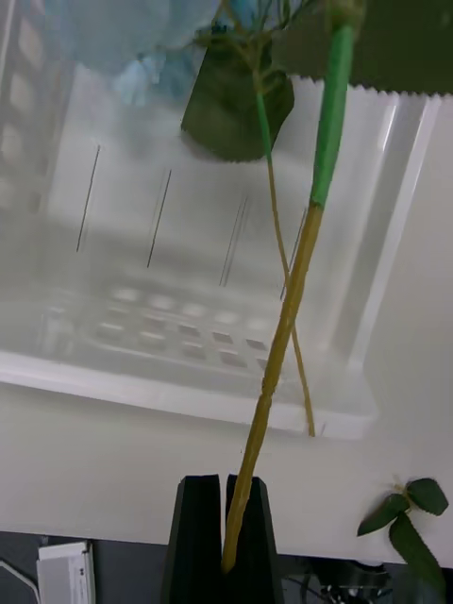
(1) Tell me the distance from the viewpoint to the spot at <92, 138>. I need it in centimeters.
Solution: About 25.1 cm.
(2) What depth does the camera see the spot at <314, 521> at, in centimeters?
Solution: About 35.1 cm.
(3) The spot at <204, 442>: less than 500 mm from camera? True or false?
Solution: True.
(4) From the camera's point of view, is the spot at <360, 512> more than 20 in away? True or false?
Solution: False.
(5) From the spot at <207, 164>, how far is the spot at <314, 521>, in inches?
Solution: About 13.2 in.
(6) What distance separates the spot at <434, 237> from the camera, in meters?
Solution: About 0.323 m.
